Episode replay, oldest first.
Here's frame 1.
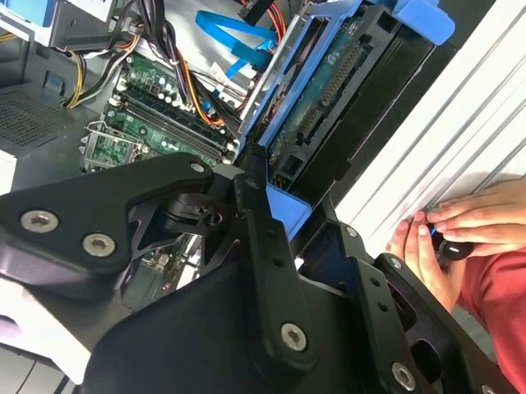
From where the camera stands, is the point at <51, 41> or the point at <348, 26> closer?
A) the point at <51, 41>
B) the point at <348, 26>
B)

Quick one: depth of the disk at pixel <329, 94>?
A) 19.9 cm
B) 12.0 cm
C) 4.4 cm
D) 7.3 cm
B)

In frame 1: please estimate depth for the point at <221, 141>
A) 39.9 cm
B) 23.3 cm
A)

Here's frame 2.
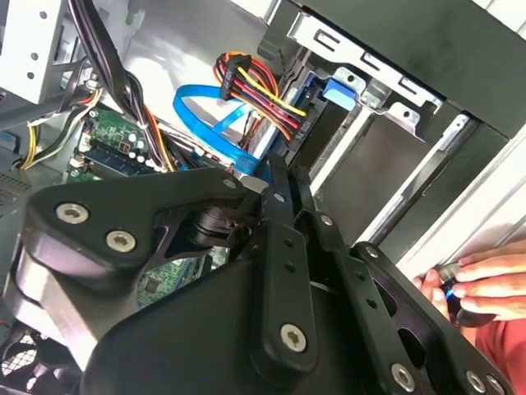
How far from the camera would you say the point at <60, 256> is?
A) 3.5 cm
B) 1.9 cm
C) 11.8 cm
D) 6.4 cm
D)

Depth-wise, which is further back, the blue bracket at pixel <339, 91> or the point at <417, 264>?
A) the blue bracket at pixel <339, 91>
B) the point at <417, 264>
B)

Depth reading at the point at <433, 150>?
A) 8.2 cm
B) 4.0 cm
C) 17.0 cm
C)

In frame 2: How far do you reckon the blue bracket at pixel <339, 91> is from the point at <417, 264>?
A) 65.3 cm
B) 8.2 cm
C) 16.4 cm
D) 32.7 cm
D)

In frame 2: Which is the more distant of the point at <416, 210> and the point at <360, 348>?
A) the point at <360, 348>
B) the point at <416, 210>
B)

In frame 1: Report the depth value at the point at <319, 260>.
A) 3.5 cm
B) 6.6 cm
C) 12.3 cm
C)

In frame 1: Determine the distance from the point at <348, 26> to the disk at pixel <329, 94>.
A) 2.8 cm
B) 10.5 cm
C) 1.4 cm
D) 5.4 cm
A)

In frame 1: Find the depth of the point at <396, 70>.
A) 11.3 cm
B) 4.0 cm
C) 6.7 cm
A)

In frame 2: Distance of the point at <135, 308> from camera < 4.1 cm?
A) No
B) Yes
A)

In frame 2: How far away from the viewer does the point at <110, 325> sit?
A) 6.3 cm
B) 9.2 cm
A)

